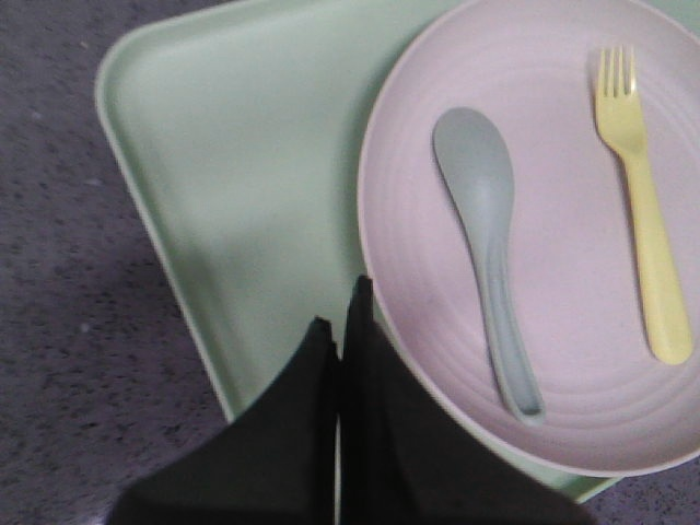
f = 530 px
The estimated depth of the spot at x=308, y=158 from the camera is 25.3 cm.
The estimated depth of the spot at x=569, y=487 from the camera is 25.0 cm.
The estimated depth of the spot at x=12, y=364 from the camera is 21.8 cm.
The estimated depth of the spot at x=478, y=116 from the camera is 26.3 cm.
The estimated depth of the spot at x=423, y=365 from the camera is 22.2 cm.
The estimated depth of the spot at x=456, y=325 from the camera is 25.0 cm.
